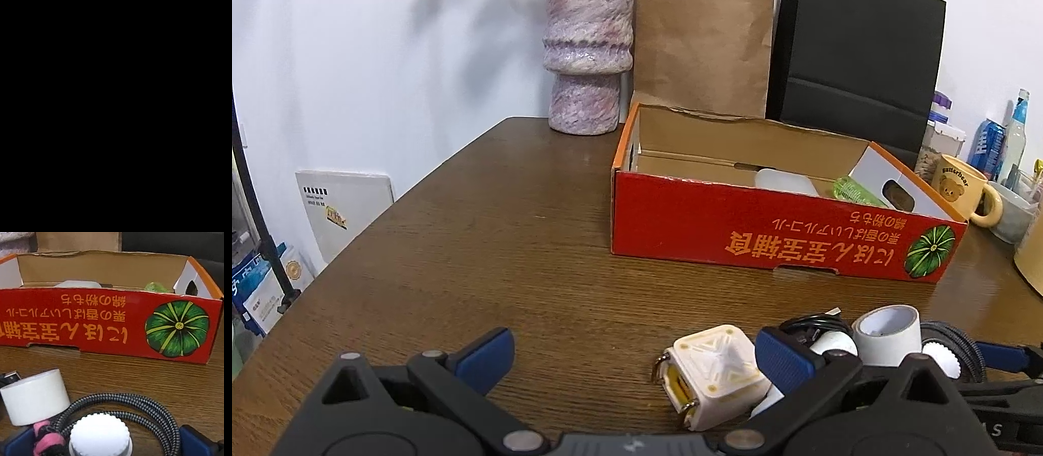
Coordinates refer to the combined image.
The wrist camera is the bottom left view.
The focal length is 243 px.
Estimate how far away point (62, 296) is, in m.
0.21
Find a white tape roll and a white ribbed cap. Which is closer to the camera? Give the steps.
White tape roll: at (36, 396), depth ≈ 14.7 cm
White ribbed cap: at (100, 445), depth ≈ 12.4 cm
Compare the depths: 12.4 < 14.7
Answer: white ribbed cap
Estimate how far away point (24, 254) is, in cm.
40.6
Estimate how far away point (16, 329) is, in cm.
24.2
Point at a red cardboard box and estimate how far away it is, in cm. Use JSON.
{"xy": [75, 324], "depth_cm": 22.8}
